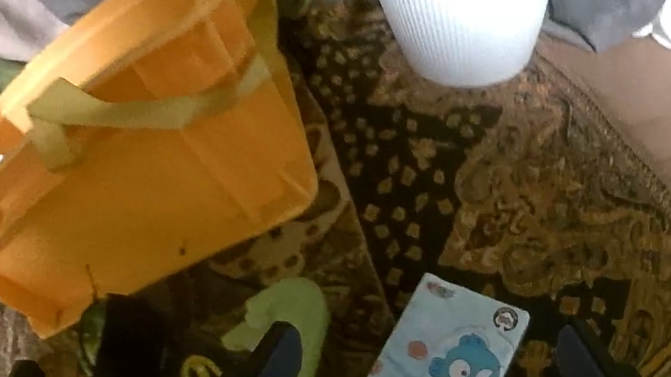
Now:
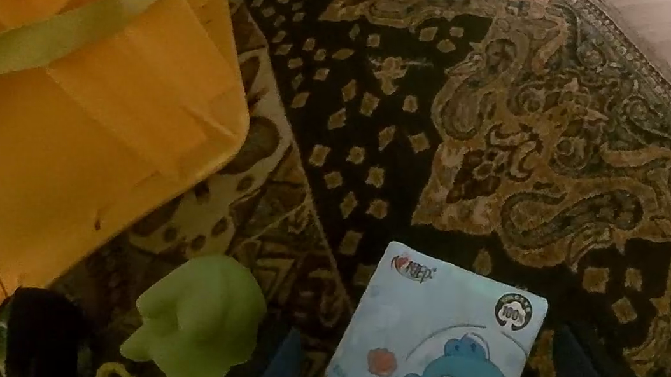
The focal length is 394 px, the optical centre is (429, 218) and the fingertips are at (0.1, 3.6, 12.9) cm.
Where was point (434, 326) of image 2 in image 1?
[453, 326]
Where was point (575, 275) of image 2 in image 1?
[554, 302]
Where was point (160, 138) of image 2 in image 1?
[250, 189]
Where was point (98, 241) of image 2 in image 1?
[181, 265]
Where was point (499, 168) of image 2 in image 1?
[502, 226]
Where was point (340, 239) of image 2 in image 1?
[386, 273]
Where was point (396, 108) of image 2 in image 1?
[428, 179]
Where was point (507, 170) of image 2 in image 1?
[508, 227]
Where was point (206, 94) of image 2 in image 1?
[285, 159]
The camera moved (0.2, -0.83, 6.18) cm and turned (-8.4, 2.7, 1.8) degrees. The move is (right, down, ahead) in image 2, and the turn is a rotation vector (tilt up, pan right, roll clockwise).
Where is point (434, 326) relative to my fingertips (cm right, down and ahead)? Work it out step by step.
Match in image 1: (453, 326)
Lens distortion: small
Without the rotation = (453, 326) rotated by (8.4, -2.7, -1.8) degrees = (436, 265)
Shift in y = 265 − 326 = -61 px
Pixels from centre = 265 − 218 = 47 px
Depth = (focal length × move down − pixels from centre × move ahead) / shift = (394 × (-0.83) − 47 × 6.18) / (-61) = (-327.02 − 290.46) / (-61) = -617.48 / (-61) = 10.1 cm
Right of the camera = (x − centre x) × depth / focal length = (434 − 429) × 10.1 / 394 = 0.1 cm
Down from the camera = (y − centre y) × depth / focal length = (326 − 218) × 10.1 / 394 = 2.8 cm
Offset = (right, down, depth) − fingertips = (0.1, 2.8, 10.1) − (0.1, 3.6, 12.9) = (0.0, -0.8, -2.8) cm
Would closing now pinch that exact spot? maybe
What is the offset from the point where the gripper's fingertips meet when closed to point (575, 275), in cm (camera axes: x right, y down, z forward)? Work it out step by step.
Match in image 1: (554, 302)
Lens distortion: small
Without the rotation = (554, 302) rotated by (8.4, -2.7, -1.8) degrees = (533, 239)
Shift in x = 533 − 575 = -42 px
Pixels from centre = 533 − 429 = 104 px
Depth = (focal length × move right − pixels from centre × move ahead) / shift = (394 × 0.2 − 104 × 6.18) / (-42) = (78.8 − 642.72) / (-42) = -563.92 / (-42) = 13.4 cm
Right of the camera ≈ 5.3 cm
Down from the camera ≈ 2.1 cm
Offset = (right, down, depth) − fingertips = (5.3, 2.1, 13.4) − (0.1, 3.6, 12.9) = (5.2, -1.5, 0.5) cm
Would closing now pinch that exact spot? no
